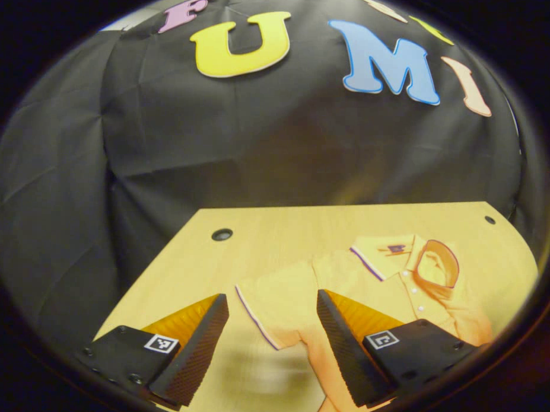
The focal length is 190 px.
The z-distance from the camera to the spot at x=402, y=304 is 207 mm.
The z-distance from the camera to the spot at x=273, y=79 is 400 mm.
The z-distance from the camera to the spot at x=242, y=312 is 243 mm.
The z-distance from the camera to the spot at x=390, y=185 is 507 mm.
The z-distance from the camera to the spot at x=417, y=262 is 272 mm.
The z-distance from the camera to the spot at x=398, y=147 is 449 mm.
